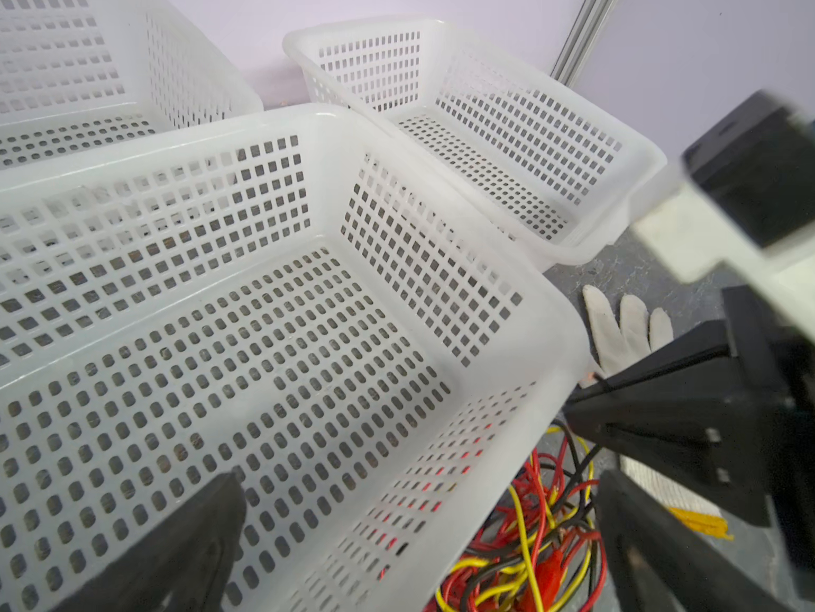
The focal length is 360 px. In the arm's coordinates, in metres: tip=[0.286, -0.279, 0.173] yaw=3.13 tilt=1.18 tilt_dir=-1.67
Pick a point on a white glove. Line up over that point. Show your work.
White glove: at (623, 345)
Where the gripper would land: (363, 549)
Offset right in the image ~ 0.253 m
Offset up in the image ~ 0.168 m
Image right, in the arm's axes = (cos(yaw), sin(yaw)) = (cos(3.13), sin(3.13)) = (-1.000, 0.012)
Image up, in the arm's axes = (-sin(yaw), cos(yaw)) = (-0.012, -1.000)
Move = offset right * image right + offset up * image up = 0.253 * (-1.000, 0.012) + 0.168 * (-0.012, -1.000) = (-0.255, -0.165) m
Goal = tip + move = (0.286, -0.279) + (-0.255, -0.165) = (0.031, -0.444) m
Length of the move = sqrt((-0.255)**2 + (-0.165)**2) = 0.304 m
Lined up to begin with (within 0.02 m)? 0.304 >= 0.02, so no
